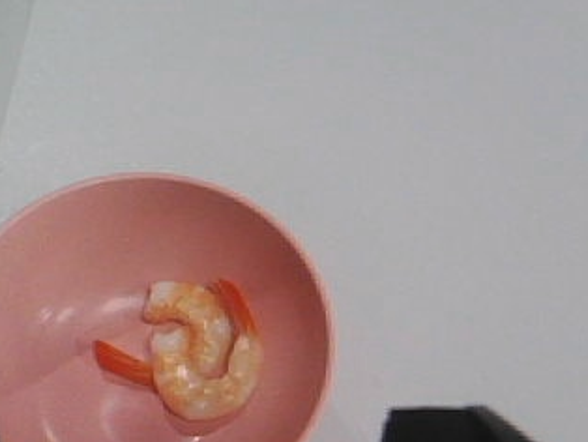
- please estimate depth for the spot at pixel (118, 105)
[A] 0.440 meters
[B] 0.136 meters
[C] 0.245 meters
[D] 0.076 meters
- [A]
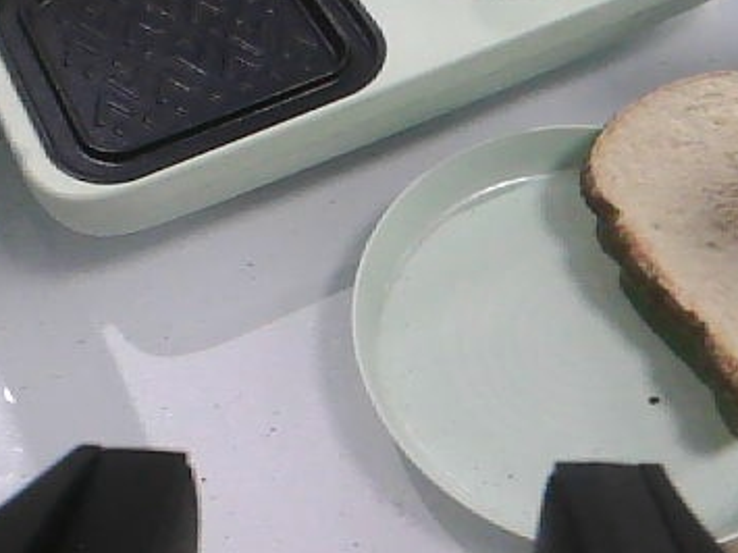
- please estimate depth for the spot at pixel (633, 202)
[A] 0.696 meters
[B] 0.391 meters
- [B]
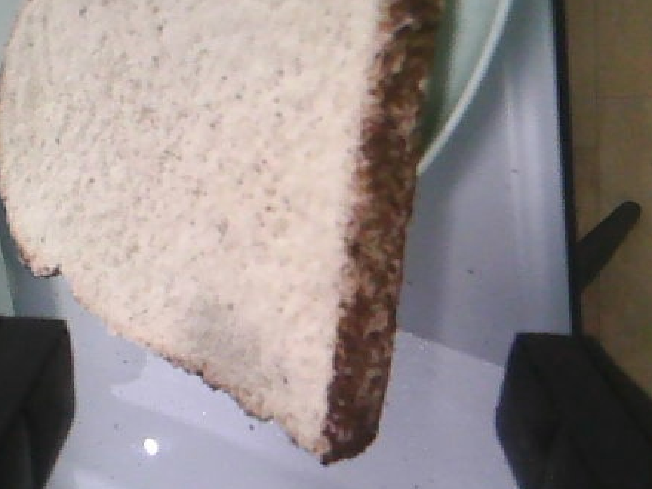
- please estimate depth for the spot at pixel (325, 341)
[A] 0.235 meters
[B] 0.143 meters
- [B]
